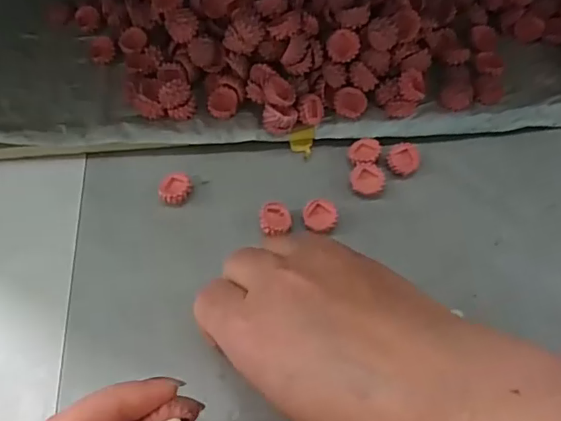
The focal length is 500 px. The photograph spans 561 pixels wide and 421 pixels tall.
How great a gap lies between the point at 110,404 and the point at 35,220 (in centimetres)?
16.4

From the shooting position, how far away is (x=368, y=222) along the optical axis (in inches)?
12.22

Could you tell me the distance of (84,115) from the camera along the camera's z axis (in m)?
0.321

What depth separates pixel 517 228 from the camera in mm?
307

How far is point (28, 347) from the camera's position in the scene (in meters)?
0.260

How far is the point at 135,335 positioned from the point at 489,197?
22.4cm

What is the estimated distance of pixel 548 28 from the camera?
35.6cm

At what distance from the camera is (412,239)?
30.3 centimetres

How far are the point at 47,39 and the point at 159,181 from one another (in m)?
0.145

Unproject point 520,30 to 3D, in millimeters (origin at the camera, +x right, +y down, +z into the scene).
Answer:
(166, -125, 358)

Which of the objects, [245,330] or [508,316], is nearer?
[245,330]

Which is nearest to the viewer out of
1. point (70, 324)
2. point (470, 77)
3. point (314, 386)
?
point (314, 386)

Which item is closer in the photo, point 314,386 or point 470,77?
point 314,386

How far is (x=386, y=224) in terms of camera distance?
1.016ft

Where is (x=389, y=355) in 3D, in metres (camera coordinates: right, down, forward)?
(0.036, 0.048, 0.169)

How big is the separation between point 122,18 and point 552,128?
11.79 inches

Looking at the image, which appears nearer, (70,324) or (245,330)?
(245,330)

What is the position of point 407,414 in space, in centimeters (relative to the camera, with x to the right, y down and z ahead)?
(4.0, 6.4, 16.1)

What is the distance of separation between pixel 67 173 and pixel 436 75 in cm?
24.9

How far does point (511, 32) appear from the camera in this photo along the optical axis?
36.0 cm

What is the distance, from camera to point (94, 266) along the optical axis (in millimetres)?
285

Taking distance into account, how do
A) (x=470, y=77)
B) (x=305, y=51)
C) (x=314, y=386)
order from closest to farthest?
(x=314, y=386) < (x=305, y=51) < (x=470, y=77)
